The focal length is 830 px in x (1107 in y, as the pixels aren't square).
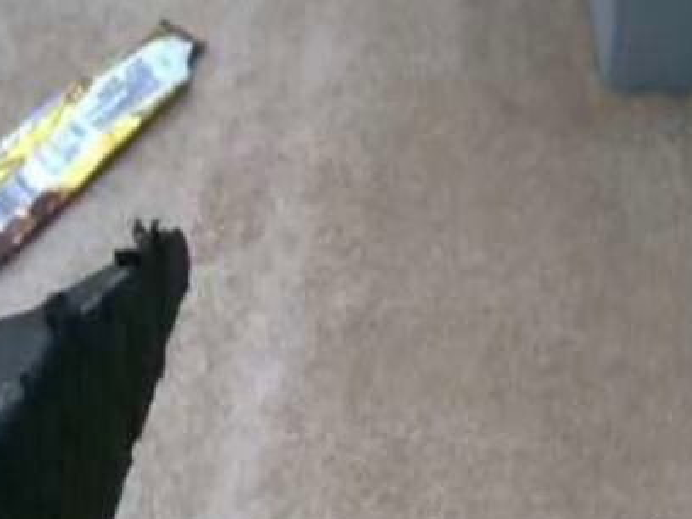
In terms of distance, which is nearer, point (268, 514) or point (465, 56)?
point (268, 514)

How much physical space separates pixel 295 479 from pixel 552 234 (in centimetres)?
19.9

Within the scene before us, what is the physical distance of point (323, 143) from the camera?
58.9cm

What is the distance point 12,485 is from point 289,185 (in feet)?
1.609

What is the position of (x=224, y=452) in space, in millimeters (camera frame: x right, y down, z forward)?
(-61, 76, 451)

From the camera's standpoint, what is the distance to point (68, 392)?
0.294 feet

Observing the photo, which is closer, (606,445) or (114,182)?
(606,445)

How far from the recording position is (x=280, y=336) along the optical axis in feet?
1.615

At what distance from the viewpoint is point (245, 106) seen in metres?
0.620

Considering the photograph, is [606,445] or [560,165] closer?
[606,445]

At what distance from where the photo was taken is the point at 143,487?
442mm

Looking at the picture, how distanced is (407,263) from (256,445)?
128mm

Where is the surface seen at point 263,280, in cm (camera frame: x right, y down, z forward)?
(-4.7, 1.0, 51.9)

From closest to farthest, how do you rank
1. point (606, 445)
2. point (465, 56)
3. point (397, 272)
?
1. point (606, 445)
2. point (397, 272)
3. point (465, 56)

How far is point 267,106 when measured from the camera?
2.026 ft

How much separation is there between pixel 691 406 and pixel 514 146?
0.194 meters

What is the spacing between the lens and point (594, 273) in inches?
19.32

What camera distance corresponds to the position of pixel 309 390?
46.7 centimetres

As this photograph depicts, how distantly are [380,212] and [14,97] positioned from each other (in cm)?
29.6

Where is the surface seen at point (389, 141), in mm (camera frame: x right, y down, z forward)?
(33, -62, 582)

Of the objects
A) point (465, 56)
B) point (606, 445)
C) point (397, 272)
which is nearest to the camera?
point (606, 445)

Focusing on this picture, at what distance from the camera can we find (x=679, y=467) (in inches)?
16.11

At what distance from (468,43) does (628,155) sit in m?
0.151
